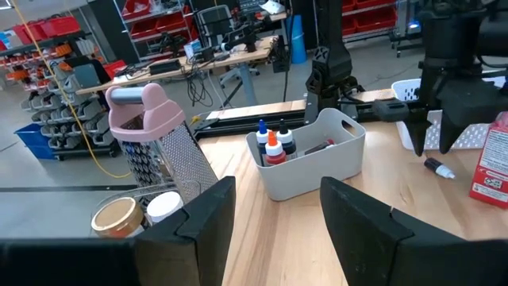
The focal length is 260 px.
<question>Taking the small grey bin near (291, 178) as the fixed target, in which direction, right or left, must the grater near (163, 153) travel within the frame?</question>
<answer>right</answer>
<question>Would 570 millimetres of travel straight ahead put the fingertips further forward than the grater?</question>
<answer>yes</answer>
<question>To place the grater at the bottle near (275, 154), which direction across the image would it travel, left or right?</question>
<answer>right</answer>
